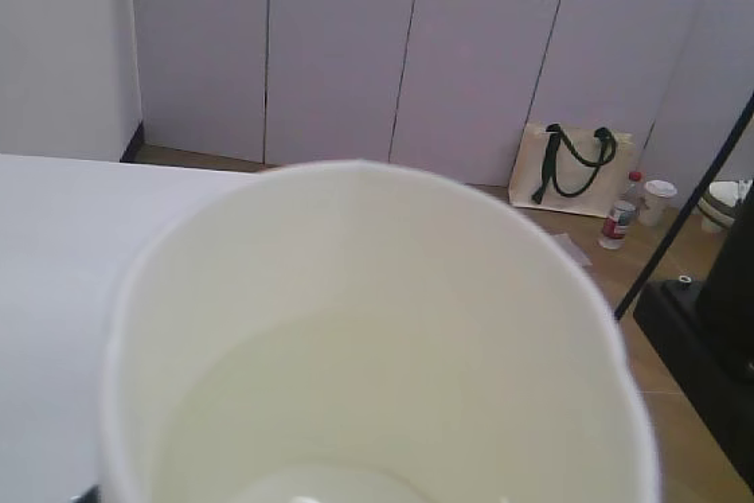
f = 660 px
How do the dark stand at (706, 323) and the cream tote bag at (573, 170) compare, which is closer to the camera?
Answer:
the dark stand
Please determine how far apart the cream tote bag at (573, 170) and the dark stand at (706, 323) are. Give it in feet.
Answer:
roughly 6.5 ft
Verify: width of the cream tote bag at (573, 170) > 0.5 ft?
Answer:
yes
